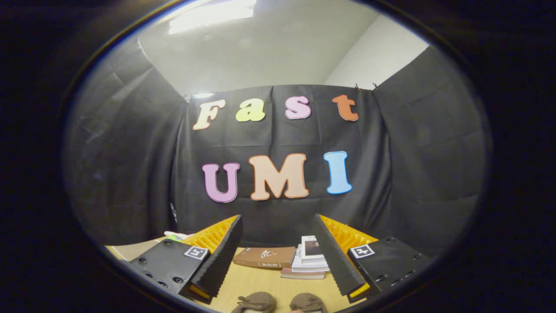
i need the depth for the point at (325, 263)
381mm.
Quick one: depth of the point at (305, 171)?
901mm.
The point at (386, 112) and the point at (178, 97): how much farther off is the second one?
128mm.
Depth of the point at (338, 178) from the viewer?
861mm.
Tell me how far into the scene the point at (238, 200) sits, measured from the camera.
894mm.
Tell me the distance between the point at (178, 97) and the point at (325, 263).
1746mm.
